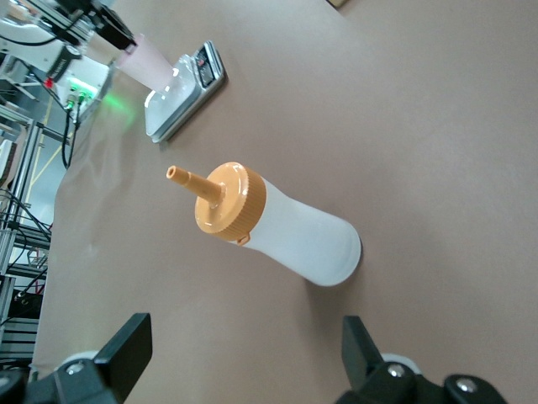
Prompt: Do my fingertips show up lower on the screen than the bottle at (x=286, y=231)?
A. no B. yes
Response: B. yes

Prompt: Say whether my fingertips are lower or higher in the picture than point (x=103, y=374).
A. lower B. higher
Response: B. higher

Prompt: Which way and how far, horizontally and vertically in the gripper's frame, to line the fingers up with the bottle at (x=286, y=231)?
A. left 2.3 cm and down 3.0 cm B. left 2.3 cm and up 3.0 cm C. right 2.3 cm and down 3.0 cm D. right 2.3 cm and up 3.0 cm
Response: D. right 2.3 cm and up 3.0 cm

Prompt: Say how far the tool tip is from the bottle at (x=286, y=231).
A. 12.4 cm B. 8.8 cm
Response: B. 8.8 cm

